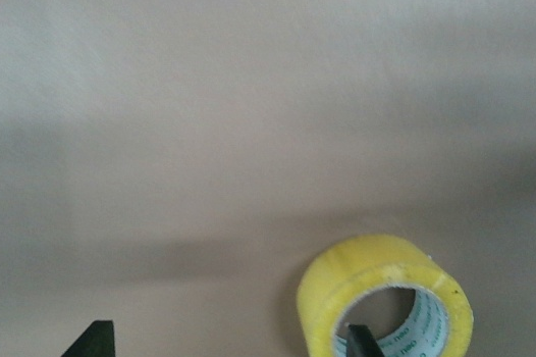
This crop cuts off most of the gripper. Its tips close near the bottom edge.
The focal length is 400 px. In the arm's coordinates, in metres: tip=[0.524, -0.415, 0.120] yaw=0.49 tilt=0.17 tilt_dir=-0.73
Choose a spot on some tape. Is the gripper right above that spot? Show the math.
Tape: pixel (362, 265)
Going straight down, the gripper lands at: (231, 241)
Offset right in the image: about 0.082 m
Offset up in the image: about -0.003 m
Image right, in the arm's axes = (cos(yaw), sin(yaw)) = (cos(0.49), sin(0.49)) = (0.882, 0.471)
Image up, in the arm's axes = (-sin(yaw), cos(yaw)) = (-0.471, 0.882)
Move = offset right * image right + offset up * image up = 0.082 * (0.882, 0.471) + (-0.003) * (-0.471, 0.882) = (0.074, 0.036) m
Target = tip + move = (0.524, -0.415) + (0.074, 0.036) = (0.598, -0.379) m
Length of the move = sqrt(0.074^2 + 0.036^2) = 0.082 m
Lined up (within 0.02 m)? 0.082 >= 0.02, so no
